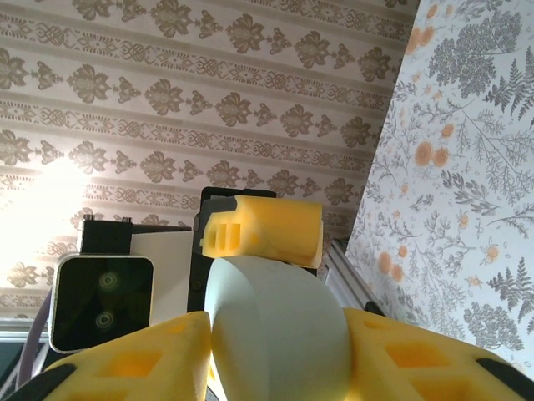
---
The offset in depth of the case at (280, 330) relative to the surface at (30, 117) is -53.2 centimeters.
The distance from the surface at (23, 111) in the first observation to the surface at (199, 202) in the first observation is 36.7 centimeters.
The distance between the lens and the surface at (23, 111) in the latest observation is 59.7 centimeters.
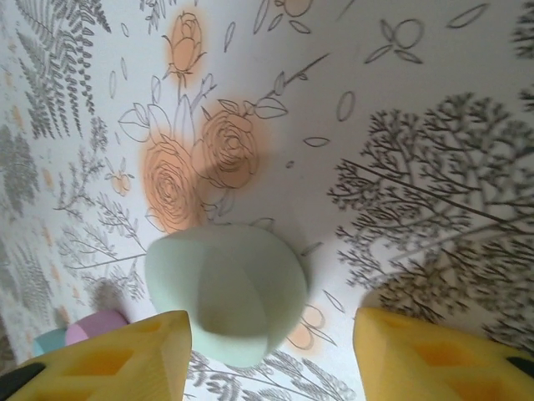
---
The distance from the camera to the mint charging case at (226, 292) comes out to 8.8 centimeters.
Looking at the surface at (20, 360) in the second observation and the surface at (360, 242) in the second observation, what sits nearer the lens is the surface at (360, 242) in the second observation.
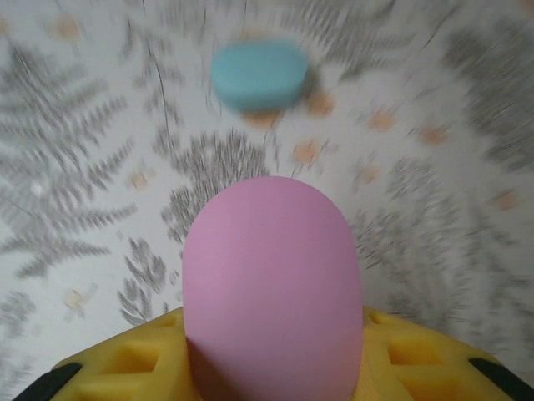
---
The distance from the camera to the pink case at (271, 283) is 6.7 centimeters.
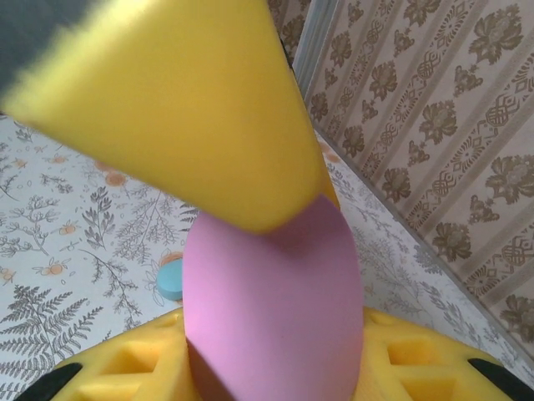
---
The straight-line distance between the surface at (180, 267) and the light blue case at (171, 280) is 1.8 centimeters.
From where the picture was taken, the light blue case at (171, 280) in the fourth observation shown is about 35.5 centimeters away.
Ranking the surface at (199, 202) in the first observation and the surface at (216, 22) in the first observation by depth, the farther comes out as the surface at (199, 202) in the first observation.
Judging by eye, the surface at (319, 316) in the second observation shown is 10.3 centimeters from the camera.
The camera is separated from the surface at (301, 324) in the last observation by 6.7 centimeters.
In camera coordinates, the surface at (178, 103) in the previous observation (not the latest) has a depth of 21.3 centimeters.
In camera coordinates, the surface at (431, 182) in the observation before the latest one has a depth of 21.0 centimeters.
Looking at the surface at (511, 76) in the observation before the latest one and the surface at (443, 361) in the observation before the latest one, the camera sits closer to the surface at (443, 361) in the observation before the latest one.
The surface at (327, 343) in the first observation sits 7.3 centimeters from the camera.
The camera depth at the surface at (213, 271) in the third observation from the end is 9.0 centimeters.
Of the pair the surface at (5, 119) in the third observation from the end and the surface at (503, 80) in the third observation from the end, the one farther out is the surface at (5, 119) in the third observation from the end.
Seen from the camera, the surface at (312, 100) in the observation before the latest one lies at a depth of 22.1 centimeters.
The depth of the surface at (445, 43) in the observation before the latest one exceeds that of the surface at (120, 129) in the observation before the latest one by 3.9 centimeters.
